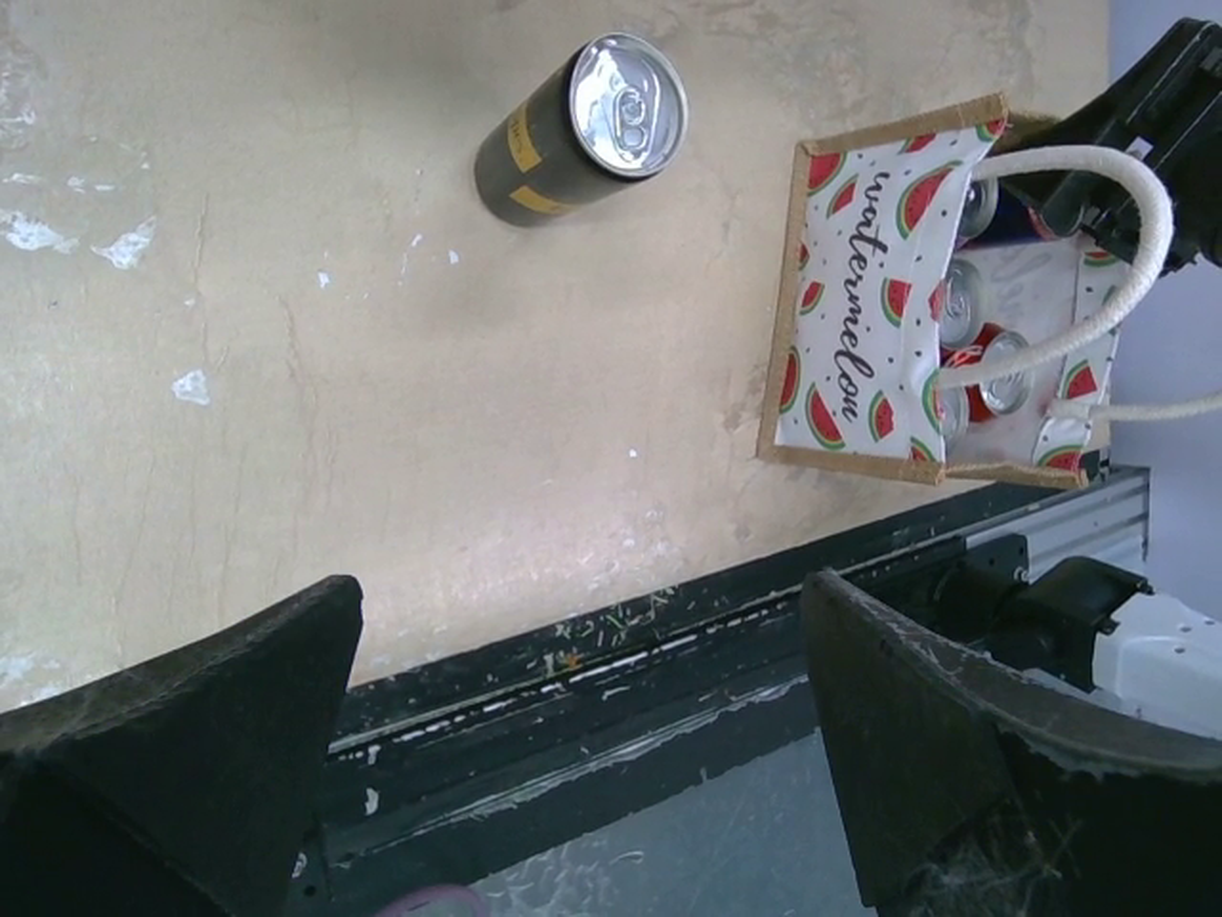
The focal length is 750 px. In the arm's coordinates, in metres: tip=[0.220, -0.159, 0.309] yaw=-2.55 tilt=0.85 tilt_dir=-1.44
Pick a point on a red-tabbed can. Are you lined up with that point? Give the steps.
Red-tabbed can: at (990, 400)
Where the gripper would land, going straight down: (359, 467)
Error right in the picture ≈ 0.365 m
Error up in the picture ≈ 0.036 m
Picture right, in the arm's axes = (cos(yaw), sin(yaw)) = (cos(-2.55), sin(-2.55)) = (-0.830, -0.558)
Picture up, in the arm's axes = (-sin(yaw), cos(yaw)) = (0.558, -0.830)
Move = error right · picture right + error up · picture up = 0.365 · (-0.830, -0.558) + 0.036 · (0.558, -0.830) = (-0.283, -0.234) m
Goal = tip + move = (0.220, -0.159) + (-0.283, -0.234) = (-0.063, -0.393) m
Length of the move = √((-0.283)² + (-0.234)²) = 0.367 m
Lined up (within 0.02 m)? 0.367 ≥ 0.02, so no
